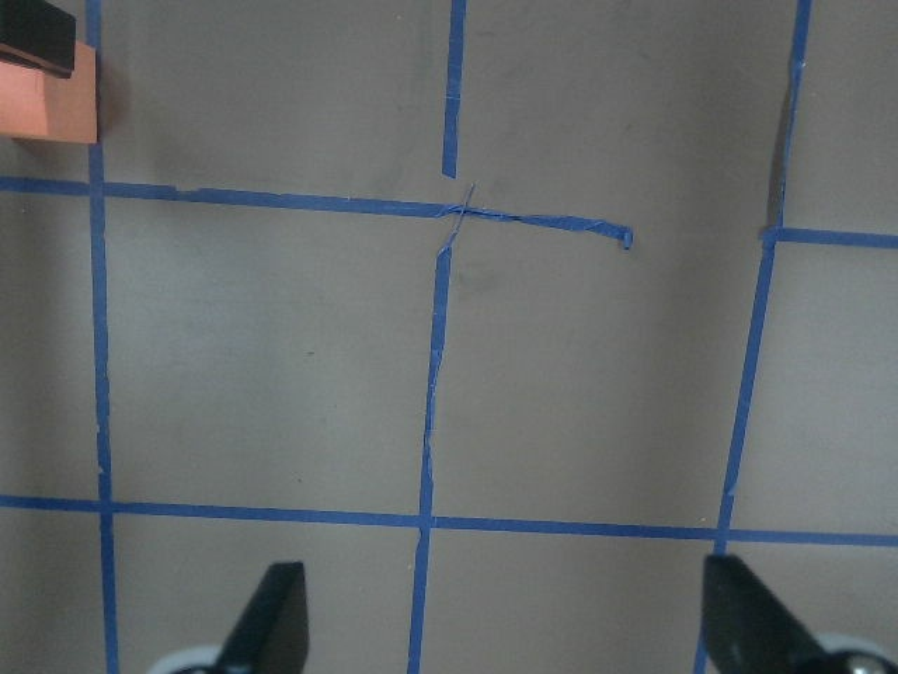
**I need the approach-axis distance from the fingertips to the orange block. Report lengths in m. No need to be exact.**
0.24

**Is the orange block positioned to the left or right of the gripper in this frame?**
left

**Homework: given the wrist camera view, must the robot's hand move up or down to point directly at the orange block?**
up

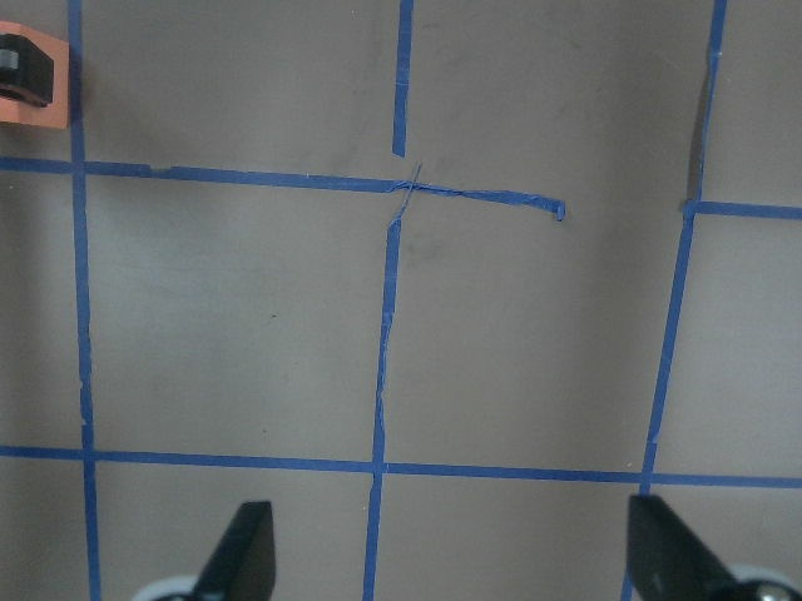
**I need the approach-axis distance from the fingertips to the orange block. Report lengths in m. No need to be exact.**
0.26

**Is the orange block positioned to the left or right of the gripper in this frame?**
left

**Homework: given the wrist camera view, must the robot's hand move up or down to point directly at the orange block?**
up

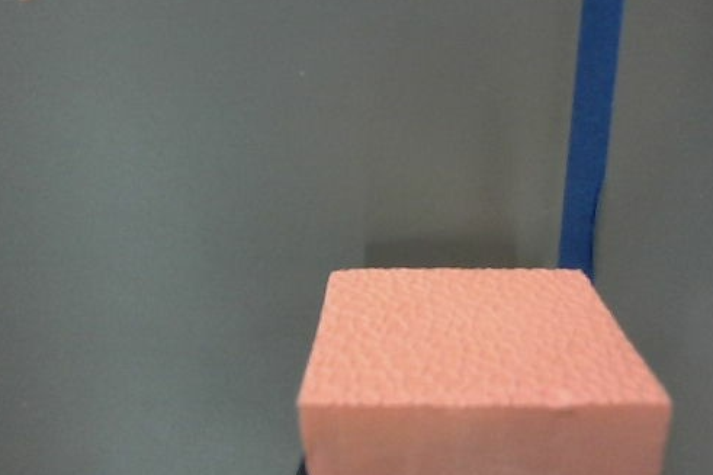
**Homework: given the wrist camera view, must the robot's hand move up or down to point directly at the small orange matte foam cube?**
up

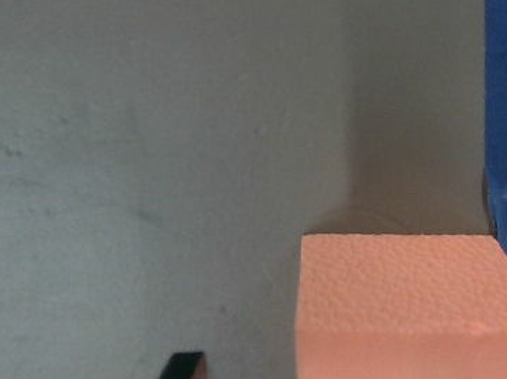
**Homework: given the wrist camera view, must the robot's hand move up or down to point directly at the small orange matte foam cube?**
up

